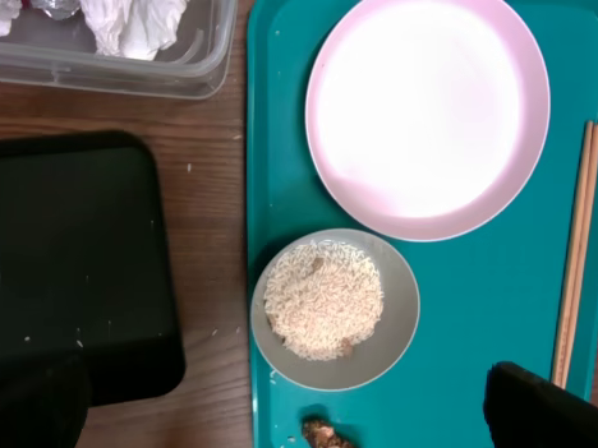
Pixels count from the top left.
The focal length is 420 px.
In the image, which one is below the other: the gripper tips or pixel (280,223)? The gripper tips.
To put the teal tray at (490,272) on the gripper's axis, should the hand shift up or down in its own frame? Down.
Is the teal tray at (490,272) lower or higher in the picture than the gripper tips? Higher.
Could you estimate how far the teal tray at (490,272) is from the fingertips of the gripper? 30.8cm.
